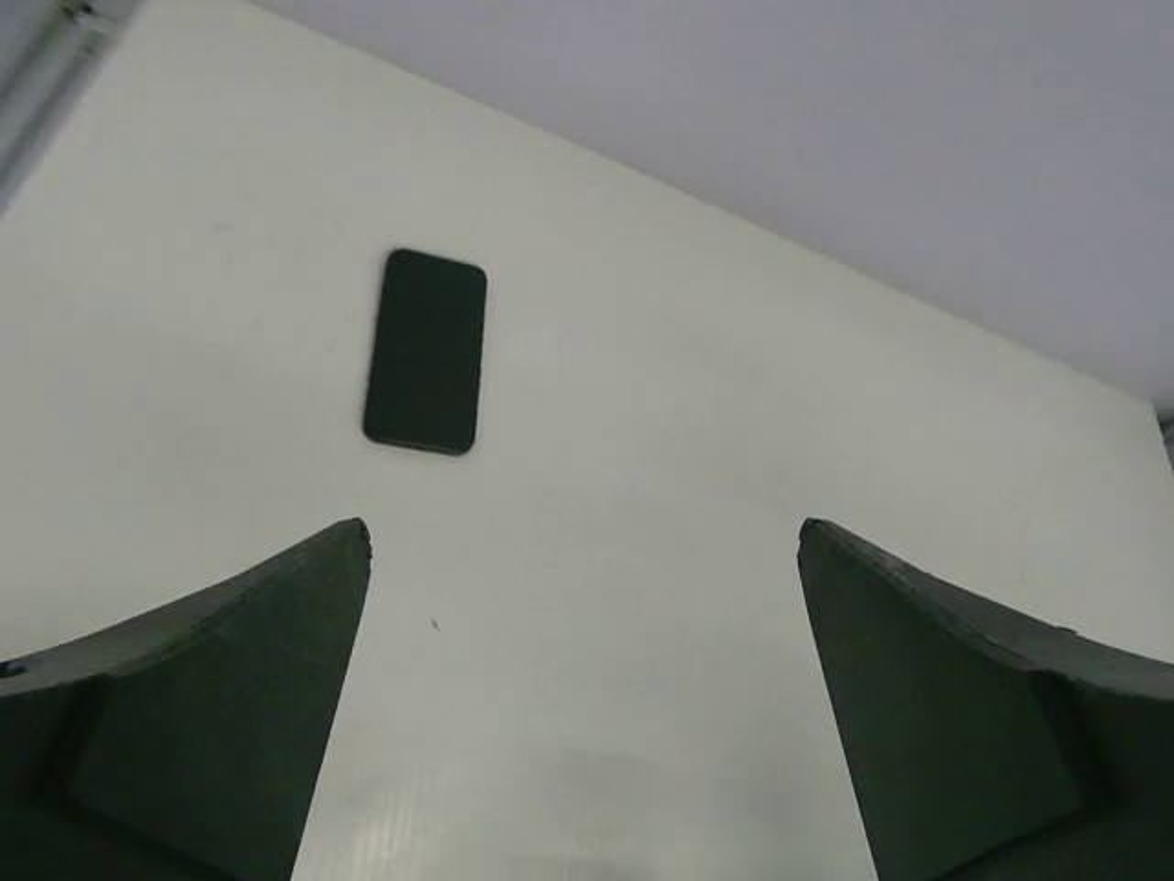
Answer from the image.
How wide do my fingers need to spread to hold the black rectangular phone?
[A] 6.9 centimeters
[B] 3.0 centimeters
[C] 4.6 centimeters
A
